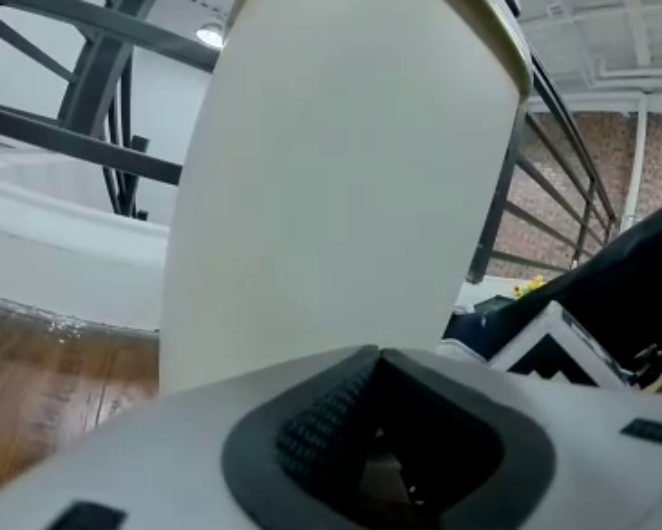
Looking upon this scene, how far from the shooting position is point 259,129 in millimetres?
112

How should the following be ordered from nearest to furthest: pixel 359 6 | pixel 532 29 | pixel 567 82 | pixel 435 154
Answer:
pixel 359 6 → pixel 435 154 → pixel 532 29 → pixel 567 82

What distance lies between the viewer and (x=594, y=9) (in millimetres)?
1495

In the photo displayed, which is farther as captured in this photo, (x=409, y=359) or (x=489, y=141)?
(x=489, y=141)

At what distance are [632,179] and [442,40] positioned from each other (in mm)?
5287

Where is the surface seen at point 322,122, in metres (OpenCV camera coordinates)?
(-0.005, -0.063, 0.110)

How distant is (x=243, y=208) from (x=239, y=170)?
0.057 feet

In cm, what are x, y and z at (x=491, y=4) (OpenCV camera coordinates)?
(9.8, -16.5, 10.5)

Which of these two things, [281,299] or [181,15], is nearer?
[281,299]

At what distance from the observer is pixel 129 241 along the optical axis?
0.379 metres

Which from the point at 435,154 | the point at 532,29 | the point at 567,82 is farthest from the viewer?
the point at 567,82

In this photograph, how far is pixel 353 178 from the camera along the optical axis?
4.83 inches

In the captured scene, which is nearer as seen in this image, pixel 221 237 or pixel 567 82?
pixel 221 237

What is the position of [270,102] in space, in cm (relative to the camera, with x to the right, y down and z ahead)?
(-2.9, -7.1, 10.9)

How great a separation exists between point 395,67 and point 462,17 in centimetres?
7.1

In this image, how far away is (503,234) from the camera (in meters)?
4.578

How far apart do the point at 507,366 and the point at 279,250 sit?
5.36 inches

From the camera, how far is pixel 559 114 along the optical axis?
1.054m

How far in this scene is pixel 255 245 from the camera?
12.4 cm

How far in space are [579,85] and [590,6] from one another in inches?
72.65

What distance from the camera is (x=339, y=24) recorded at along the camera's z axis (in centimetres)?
9.7

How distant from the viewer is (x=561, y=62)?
2.717 meters

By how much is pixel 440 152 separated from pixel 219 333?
0.157 metres
